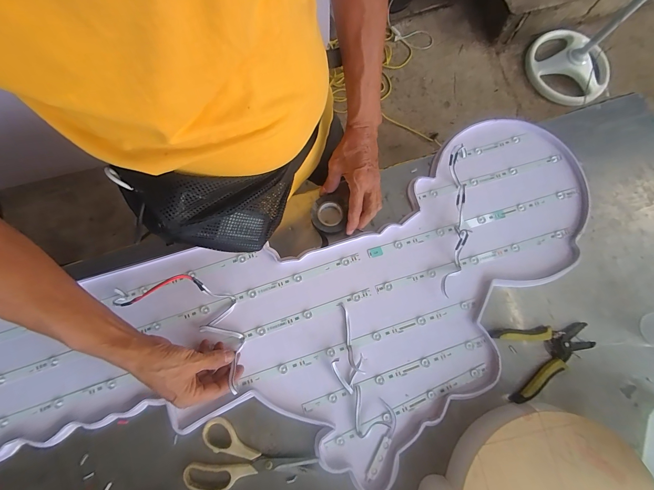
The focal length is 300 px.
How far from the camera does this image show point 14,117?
0.89 meters

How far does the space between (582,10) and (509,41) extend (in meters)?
0.45

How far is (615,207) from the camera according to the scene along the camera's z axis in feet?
1.77

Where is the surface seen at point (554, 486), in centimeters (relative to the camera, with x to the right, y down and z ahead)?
(30.1, 32.0, 39.2)

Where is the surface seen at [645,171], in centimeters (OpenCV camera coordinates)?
(60.2, -14.0, 56.0)

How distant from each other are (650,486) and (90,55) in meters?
0.77

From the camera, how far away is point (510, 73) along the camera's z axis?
5.125 feet

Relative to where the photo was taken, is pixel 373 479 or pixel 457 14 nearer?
pixel 373 479

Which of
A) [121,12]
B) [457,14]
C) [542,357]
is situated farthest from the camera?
[457,14]

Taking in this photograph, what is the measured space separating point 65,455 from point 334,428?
39.5 cm

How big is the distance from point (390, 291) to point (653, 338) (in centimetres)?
42.8

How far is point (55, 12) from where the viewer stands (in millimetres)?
164

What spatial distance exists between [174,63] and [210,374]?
39.3 centimetres

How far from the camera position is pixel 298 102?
31.3 centimetres

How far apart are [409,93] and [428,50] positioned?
0.24 metres

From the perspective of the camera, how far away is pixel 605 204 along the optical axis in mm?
544

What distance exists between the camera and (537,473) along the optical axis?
395mm

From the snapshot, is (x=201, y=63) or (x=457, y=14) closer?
(x=201, y=63)

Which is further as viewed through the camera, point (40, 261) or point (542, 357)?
point (542, 357)

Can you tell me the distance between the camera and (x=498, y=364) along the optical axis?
0.46 metres

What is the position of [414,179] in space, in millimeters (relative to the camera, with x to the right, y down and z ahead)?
(155, -116, 524)

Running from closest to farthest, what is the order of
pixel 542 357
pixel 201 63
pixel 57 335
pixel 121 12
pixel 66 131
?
pixel 121 12 < pixel 201 63 < pixel 66 131 < pixel 57 335 < pixel 542 357

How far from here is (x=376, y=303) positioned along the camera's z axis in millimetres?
486
